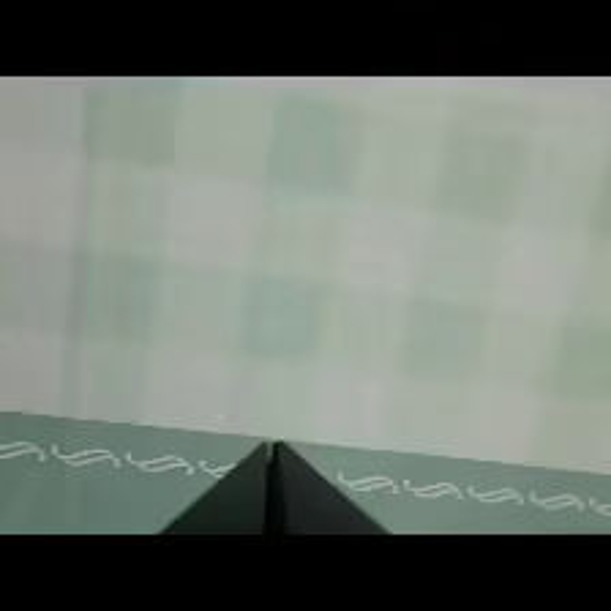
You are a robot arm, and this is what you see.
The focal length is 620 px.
Euclidean the spot at pixel <271, 230>–the spot at pixel <336, 317> (meters) ... 0.055
the spot at pixel <107, 495> depth from viewpoint (meters) ... 0.320
distance camera to the spot at pixel <372, 456> (meters) ... 0.336
sensor-to-spot at pixel <609, 328> distance (meters) ... 0.333
depth at the spot at pixel <309, 205> (meters) ... 0.295
measured depth of the spot at pixel <192, 195> (meters) ... 0.286
